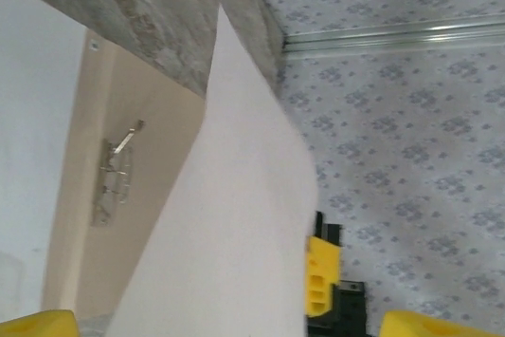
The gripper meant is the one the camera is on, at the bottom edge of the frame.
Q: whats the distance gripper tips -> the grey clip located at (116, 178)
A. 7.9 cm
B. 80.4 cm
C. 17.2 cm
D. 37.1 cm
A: D.
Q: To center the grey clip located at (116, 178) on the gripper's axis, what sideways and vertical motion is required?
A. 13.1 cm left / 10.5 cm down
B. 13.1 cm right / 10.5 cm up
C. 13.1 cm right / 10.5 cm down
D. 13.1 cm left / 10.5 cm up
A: A.
